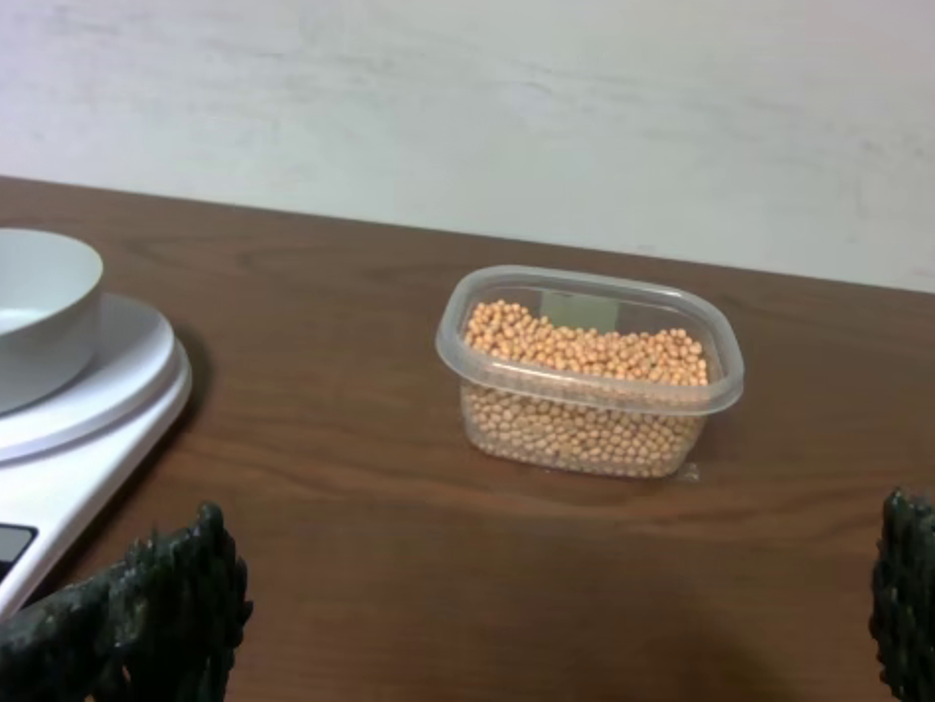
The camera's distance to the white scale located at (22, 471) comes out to twenty-eight centimetres.
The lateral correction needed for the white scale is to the left.
